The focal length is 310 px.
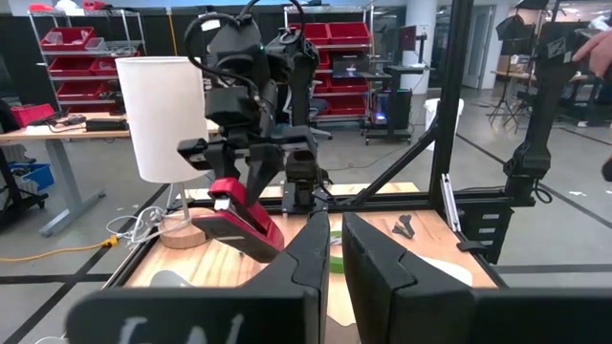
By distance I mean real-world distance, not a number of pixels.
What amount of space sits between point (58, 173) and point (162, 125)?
8.225 ft

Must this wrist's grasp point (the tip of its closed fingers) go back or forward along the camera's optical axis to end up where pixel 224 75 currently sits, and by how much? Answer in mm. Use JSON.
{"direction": "forward", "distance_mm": 274}

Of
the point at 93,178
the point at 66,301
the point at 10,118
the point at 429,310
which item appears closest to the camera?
the point at 429,310

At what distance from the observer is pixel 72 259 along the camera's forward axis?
2.013m

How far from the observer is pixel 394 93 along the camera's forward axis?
3.965 m

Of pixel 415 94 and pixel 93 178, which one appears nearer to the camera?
pixel 93 178

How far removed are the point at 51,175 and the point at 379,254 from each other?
388.8 centimetres

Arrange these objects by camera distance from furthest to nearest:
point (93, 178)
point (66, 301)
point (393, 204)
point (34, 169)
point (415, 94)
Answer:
point (415, 94) → point (93, 178) → point (34, 169) → point (66, 301) → point (393, 204)

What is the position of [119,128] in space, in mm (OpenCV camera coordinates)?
(-1424, -349, 2308)

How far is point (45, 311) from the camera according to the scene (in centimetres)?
160.1

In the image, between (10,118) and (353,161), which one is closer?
(10,118)

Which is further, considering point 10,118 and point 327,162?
point 327,162

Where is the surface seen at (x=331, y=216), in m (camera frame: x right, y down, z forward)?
(0.060, 0.110, 0.824)

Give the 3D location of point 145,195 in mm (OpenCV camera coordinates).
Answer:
(-1516, 190, 2868)

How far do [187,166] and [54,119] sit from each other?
2.499 meters

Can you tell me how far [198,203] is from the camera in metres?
0.868

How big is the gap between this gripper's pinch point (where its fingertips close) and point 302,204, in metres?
0.734

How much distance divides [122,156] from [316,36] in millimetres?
2988

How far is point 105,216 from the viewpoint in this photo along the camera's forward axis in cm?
252.8

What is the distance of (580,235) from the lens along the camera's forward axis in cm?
217.2

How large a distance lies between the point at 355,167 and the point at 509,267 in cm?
172.2

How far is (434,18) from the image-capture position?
14.632ft

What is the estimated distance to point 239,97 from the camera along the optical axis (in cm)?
35.7

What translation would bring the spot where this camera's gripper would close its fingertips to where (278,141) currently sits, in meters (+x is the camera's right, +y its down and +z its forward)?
(-0.047, -0.060, 0.276)

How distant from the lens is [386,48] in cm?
456.5

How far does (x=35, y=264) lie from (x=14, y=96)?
3.271 m

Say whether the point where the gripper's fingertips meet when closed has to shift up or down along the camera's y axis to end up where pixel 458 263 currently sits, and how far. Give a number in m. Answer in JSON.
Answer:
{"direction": "down", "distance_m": 0.165}
